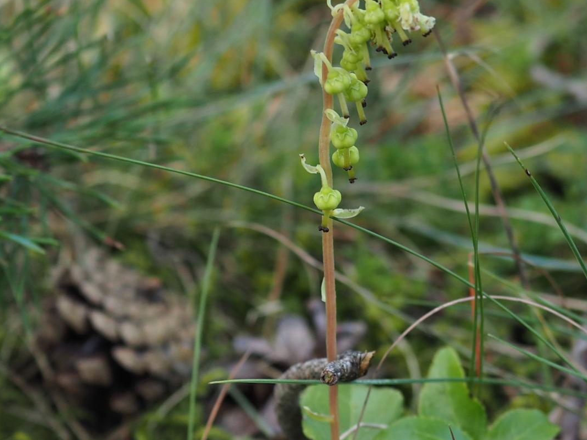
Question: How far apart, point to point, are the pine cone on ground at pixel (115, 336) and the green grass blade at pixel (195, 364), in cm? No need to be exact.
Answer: The green grass blade at pixel (195, 364) lies at a distance from the pine cone on ground at pixel (115, 336) of about 6 centimeters.

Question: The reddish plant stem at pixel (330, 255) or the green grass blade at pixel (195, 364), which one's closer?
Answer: In the comparison between the green grass blade at pixel (195, 364) and the reddish plant stem at pixel (330, 255), the closer to the camera is the reddish plant stem.

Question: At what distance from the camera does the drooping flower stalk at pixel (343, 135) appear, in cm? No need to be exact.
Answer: The estimated depth of the drooping flower stalk at pixel (343, 135) from the camera is 20 centimeters.

